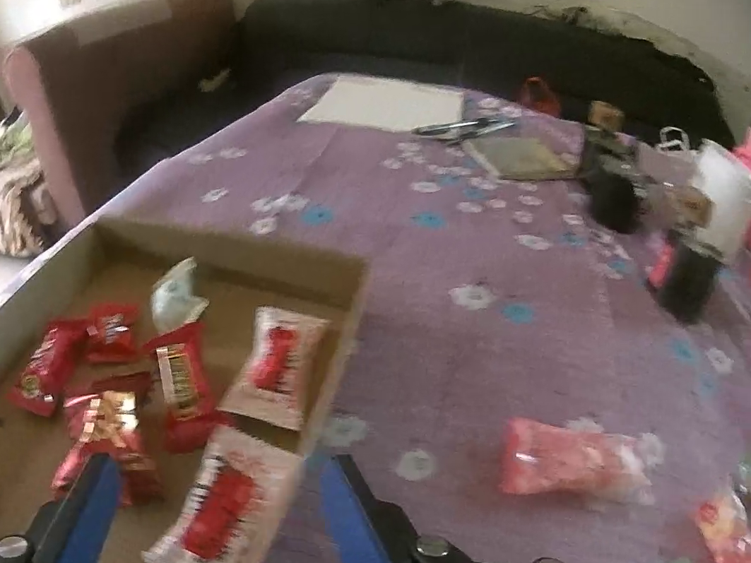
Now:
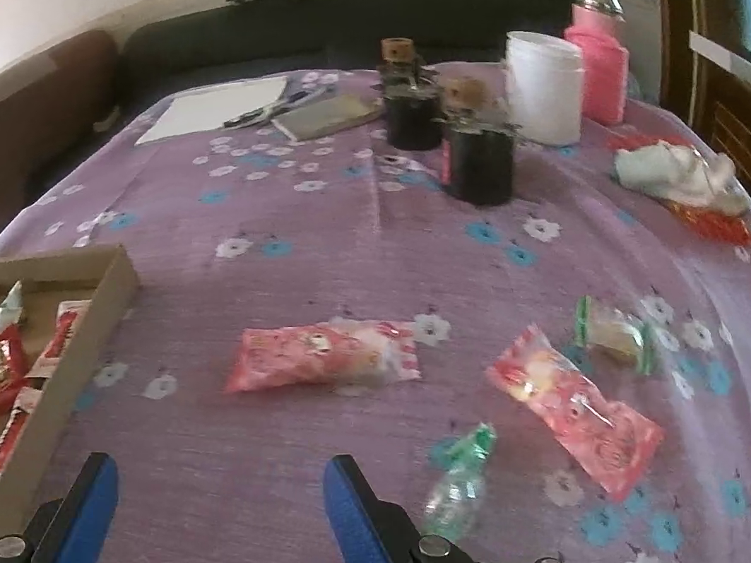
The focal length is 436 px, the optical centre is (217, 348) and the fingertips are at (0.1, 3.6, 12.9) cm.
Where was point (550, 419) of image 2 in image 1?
[720, 558]
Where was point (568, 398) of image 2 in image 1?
[736, 543]
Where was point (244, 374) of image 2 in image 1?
[524, 475]
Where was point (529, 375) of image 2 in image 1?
[718, 516]
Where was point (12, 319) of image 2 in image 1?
[186, 314]
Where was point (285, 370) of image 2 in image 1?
[564, 480]
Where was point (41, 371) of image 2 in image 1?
[247, 406]
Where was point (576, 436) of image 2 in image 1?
out of view
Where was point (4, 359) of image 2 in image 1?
[187, 376]
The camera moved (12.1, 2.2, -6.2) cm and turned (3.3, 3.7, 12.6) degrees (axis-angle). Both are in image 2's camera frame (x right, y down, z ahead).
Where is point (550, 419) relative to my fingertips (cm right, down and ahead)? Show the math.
In image 1: (720, 558)
Lens distortion: too large to triangulate
Depth ≈ 14.8 cm
Right of the camera ≈ 14.6 cm
Down from the camera ≈ 3.1 cm
Offset = (right, down, depth) - fingertips = (14.6, 3.1, 14.8) - (0.1, 3.6, 12.9) = (14.5, -0.5, 1.9) cm
Is that point where the fingertips would close? no
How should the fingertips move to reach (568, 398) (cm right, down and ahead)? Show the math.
In image 1: (736, 543)
Lens distortion: too large to triangulate
Depth ≈ 14.5 cm
Right of the camera ≈ 15.5 cm
Down from the camera ≈ 2.2 cm
Offset = (right, down, depth) - fingertips = (15.5, 2.2, 14.5) - (0.1, 3.6, 12.9) = (15.4, -1.4, 1.6) cm
Is that point where the fingertips would close? no
